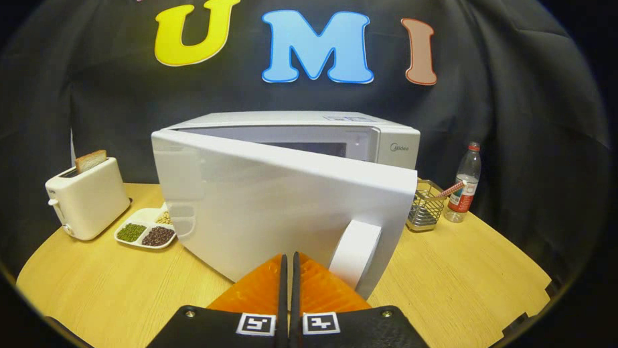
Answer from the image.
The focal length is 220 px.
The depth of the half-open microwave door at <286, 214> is 15.8 cm.
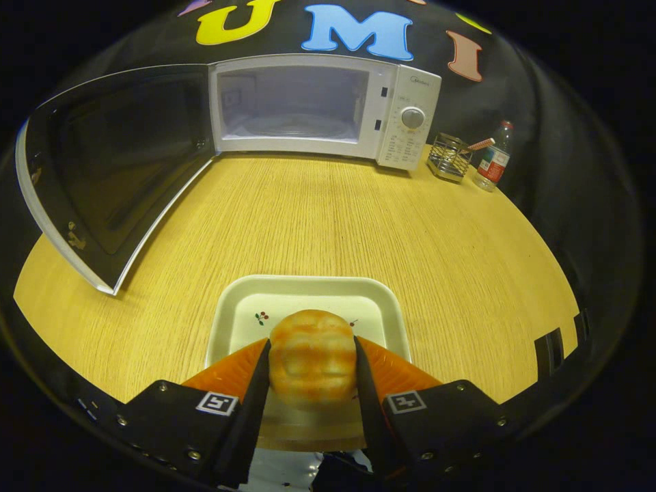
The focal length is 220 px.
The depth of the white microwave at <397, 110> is 28.0 cm.
